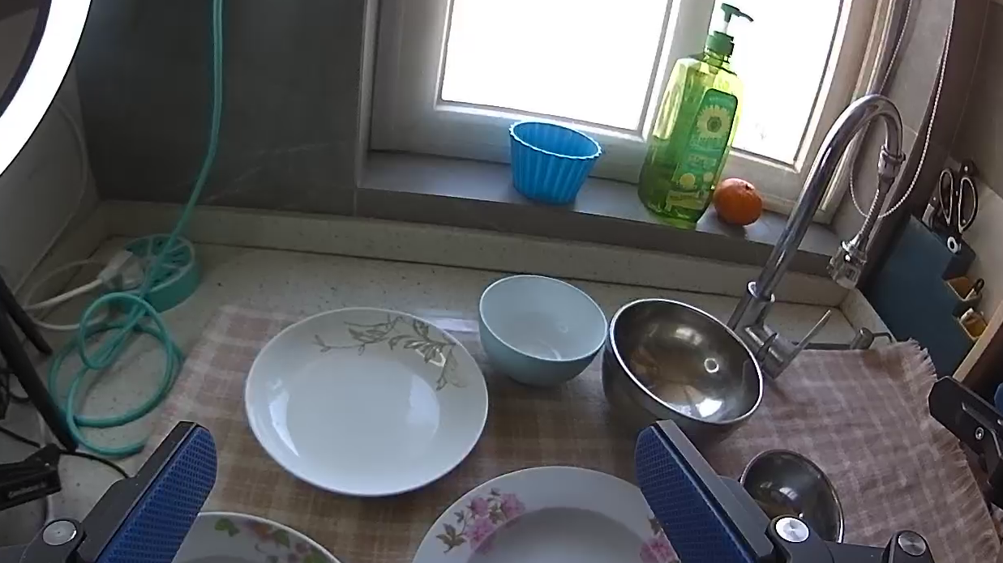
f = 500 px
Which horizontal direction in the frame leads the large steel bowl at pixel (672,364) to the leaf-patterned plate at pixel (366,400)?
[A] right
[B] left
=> B
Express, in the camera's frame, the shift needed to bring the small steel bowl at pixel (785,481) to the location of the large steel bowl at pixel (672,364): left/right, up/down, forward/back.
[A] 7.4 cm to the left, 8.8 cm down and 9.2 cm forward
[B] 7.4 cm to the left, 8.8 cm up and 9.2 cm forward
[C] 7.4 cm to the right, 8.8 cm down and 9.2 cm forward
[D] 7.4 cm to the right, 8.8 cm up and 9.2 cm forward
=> B
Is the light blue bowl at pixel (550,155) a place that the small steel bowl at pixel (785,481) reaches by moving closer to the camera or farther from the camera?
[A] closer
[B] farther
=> B
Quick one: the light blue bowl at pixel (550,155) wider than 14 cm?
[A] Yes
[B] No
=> B
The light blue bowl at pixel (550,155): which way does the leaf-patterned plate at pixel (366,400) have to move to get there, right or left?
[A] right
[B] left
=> A
